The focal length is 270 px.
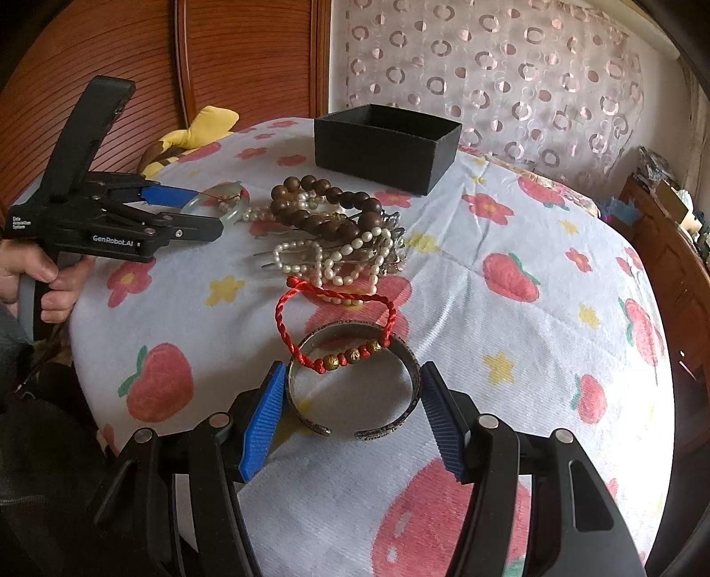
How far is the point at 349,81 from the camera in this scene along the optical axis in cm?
169.6

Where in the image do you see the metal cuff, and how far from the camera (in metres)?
(355,391), 0.123 metres

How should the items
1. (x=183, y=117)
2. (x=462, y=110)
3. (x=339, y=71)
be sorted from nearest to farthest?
(x=183, y=117)
(x=462, y=110)
(x=339, y=71)

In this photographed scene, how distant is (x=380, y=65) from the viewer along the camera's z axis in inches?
59.10

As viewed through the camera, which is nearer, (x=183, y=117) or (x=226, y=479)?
(x=226, y=479)

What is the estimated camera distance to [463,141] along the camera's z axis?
1.69 metres

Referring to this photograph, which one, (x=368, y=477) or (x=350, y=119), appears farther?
(x=350, y=119)

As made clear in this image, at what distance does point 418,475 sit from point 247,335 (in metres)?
0.11

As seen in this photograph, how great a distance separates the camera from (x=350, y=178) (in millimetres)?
256

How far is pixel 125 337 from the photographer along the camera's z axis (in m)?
0.13

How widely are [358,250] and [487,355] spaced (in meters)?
0.10

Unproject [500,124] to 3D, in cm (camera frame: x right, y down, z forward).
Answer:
(104.4, -123.9, 144.1)

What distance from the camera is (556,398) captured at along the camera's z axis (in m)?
0.12

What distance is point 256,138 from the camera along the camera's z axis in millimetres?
359

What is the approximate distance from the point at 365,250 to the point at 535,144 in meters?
2.08

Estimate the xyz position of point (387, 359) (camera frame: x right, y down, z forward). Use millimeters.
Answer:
(17, 30, 133)

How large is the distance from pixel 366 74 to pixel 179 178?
6.926 ft

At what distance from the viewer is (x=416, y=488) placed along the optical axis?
0.09m

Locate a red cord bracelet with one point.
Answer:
(337, 329)
